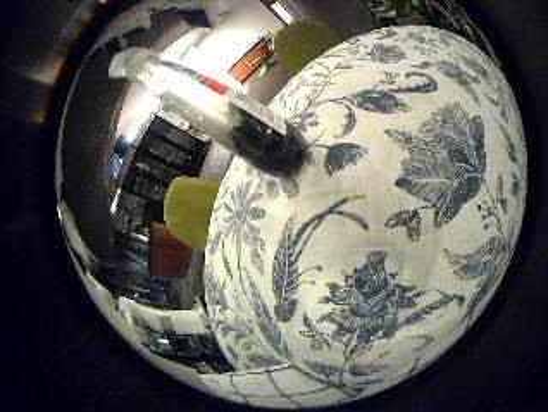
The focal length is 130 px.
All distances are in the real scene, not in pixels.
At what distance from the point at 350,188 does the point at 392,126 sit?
0.069 m

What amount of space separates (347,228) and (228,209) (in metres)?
0.176

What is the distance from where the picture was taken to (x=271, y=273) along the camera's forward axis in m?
0.131

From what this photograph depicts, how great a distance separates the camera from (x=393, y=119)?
0.065 meters

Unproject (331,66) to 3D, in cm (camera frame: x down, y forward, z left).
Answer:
(-21.8, 11.3, -8.7)

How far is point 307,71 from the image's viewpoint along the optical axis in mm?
147

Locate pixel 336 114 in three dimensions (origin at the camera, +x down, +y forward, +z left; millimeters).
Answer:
(-96, 104, -67)

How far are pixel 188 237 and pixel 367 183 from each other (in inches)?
34.28

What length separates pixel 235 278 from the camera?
0.551 ft

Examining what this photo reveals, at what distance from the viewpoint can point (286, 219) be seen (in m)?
0.129

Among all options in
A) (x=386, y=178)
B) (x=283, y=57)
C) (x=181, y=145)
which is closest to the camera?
(x=386, y=178)

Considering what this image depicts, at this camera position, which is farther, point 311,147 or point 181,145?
point 181,145

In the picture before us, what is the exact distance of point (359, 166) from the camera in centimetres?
8.8

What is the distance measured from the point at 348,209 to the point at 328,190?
2.4 centimetres

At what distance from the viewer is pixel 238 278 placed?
0.536 ft

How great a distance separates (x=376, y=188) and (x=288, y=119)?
0.479ft

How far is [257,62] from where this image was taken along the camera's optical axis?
234.4cm

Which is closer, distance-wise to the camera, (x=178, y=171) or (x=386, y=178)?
(x=386, y=178)

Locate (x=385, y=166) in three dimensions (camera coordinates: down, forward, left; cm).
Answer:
(-2.6, 7.4, -8.5)

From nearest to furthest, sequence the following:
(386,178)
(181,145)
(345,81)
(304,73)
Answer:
(386,178) < (345,81) < (304,73) < (181,145)

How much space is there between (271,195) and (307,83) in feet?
0.606

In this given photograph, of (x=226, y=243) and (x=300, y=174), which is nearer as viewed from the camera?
(x=300, y=174)

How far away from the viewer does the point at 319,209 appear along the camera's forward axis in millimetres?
108
